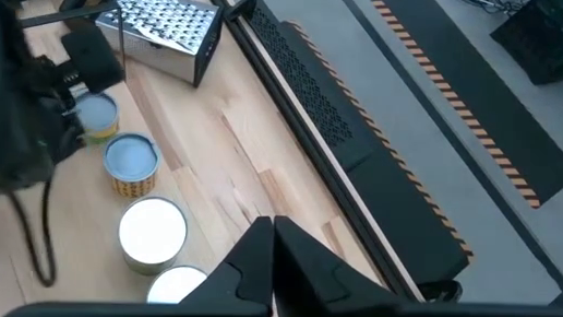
**Would the gripper still be short of the blue-lidded orange can at <130, 156> after advancing 40 centimeters in the direction it points?**
Nope

**can u tell if the blue-lidded orange can at <130, 156> is left or right of gripper
Tell me briefly.**
The blue-lidded orange can at <130, 156> is positioned to the gripper's left.

